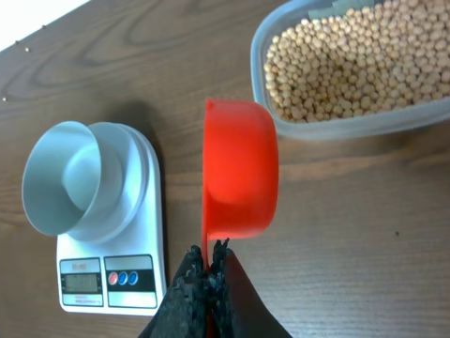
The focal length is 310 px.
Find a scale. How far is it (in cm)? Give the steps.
Pixel: (111, 245)
Opposite edges: (88, 125), (97, 313)
Size in the image = √((97 − 88)² + (313 − 125)²) = 188 px
True size ≈ 21.1 cm
Distance = focal length × true size / size in the image = 310 × 21.1 / 188 = 34.8 cm
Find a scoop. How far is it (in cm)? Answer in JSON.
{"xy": [239, 192], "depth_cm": 9.7}
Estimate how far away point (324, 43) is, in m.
0.245
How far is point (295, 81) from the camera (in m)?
0.246
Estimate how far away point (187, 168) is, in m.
0.343
